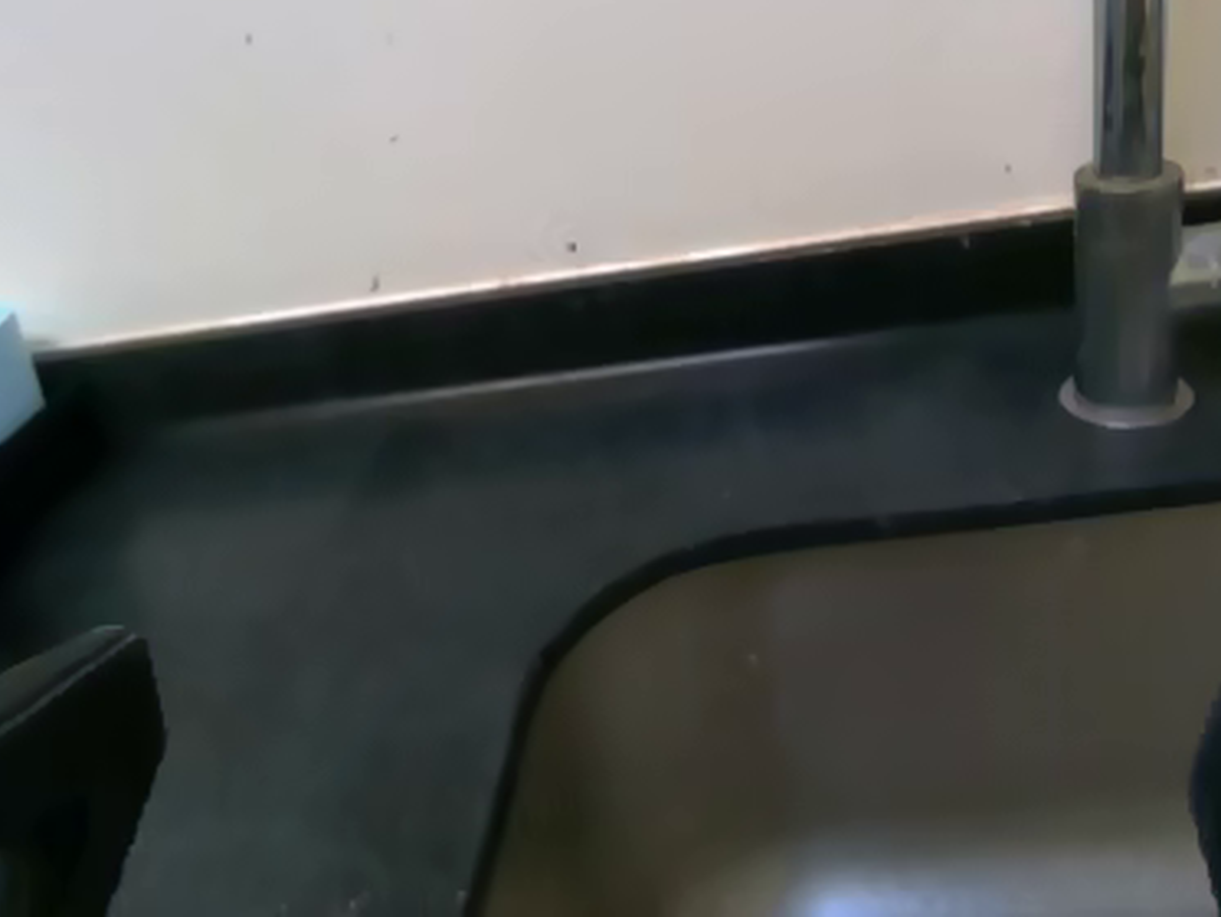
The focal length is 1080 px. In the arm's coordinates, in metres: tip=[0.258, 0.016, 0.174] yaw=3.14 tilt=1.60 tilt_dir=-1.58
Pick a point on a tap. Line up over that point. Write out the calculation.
Tap: at (1130, 67)
Where the gripper would land: below the image
Error right in the image ≈ 0.141 m
Error up in the image ≈ 0.285 m
Image right, in the arm's axes = (cos(yaw), sin(yaw)) = (cos(3.14), sin(3.14)) = (-1.000, 0.002)
Image up, in the arm's axes = (-sin(yaw), cos(yaw)) = (-0.002, -1.000)
Move = error right · image right + error up · image up = 0.141 · (-1.000, 0.002) + 0.285 · (-0.002, -1.000) = (-0.142, -0.285) m
Target = tip + move = (0.258, 0.016) + (-0.142, -0.285) = (0.116, -0.269) m
Distance to move = √((-0.142)² + (-0.285)²) = 0.318 m
Lined up to begin with (within 0.02 m)? 0.318 ≥ 0.02, so no
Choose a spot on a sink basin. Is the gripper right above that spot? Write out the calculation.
Sink basin: at (1009, 689)
Where the gripper would land: below the image
Error right in the image ≈ 0.070 m
Error up in the image ≈ 0.220 m
Image right, in the arm's axes = (cos(yaw), sin(yaw)) = (cos(3.14), sin(3.14)) = (-1.000, 0.002)
Image up, in the arm's axes = (-sin(yaw), cos(yaw)) = (-0.002, -1.000)
Move = error right · image right + error up · image up = 0.070 · (-1.000, 0.002) + 0.220 · (-0.002, -1.000) = (-0.070, -0.220) m
Target = tip + move = (0.258, 0.016) + (-0.070, -0.220) = (0.188, -0.204) m
Distance to move = √((-0.070)² + (-0.220)²) = 0.231 m
Lined up (within 0.02 m)? 0.231 ≥ 0.02, so no
